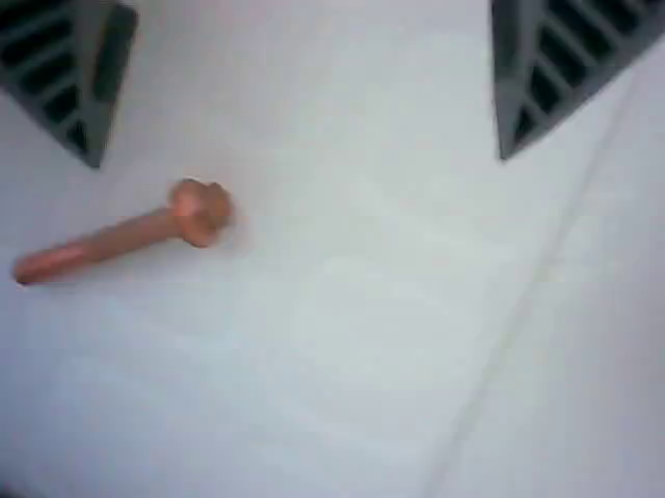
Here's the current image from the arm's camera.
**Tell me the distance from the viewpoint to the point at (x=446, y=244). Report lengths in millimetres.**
241 millimetres

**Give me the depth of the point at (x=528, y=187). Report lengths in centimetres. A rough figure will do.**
25 centimetres

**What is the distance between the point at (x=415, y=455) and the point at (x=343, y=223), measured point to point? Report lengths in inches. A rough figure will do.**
5 inches

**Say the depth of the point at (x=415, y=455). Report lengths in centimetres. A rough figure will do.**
23 centimetres

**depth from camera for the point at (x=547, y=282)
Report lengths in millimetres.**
244 millimetres

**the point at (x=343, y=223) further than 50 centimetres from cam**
no

